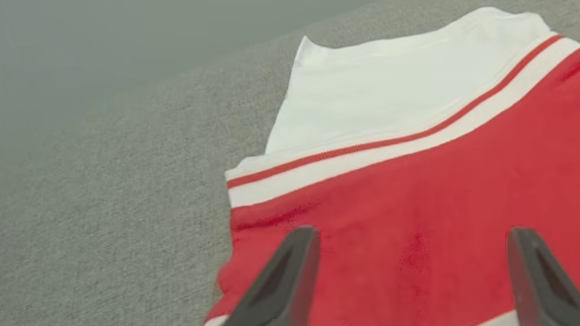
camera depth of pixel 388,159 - 18.6 centimetres
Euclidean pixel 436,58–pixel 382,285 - 13.6 centimetres
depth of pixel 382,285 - 15.1 centimetres
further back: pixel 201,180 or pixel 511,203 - pixel 201,180
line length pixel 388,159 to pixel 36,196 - 20.4 centimetres
